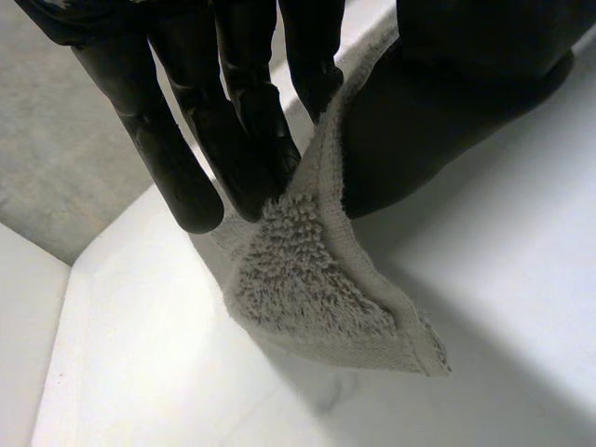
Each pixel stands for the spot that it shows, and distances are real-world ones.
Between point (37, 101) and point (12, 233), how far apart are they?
0.206m

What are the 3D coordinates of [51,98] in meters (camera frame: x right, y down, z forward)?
(-0.374, -0.194, 0.548)

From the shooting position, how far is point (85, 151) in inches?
23.31

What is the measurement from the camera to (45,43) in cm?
52.1

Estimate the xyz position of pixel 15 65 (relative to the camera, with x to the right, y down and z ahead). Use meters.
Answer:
(-0.404, -0.230, 0.517)

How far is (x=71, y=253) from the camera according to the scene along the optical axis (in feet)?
2.101

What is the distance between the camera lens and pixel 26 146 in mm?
558

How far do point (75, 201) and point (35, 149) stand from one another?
3.86 inches

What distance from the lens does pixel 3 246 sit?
52.3cm

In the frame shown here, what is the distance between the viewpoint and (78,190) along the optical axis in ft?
2.001

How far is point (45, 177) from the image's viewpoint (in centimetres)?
58.3

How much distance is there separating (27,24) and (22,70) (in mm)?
62

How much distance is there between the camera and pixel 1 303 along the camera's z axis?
0.438 m

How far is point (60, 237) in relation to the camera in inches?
24.48

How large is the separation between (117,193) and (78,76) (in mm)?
190

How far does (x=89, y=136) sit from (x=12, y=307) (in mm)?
284

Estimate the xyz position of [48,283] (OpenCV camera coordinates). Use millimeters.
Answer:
(-369, 84, 535)
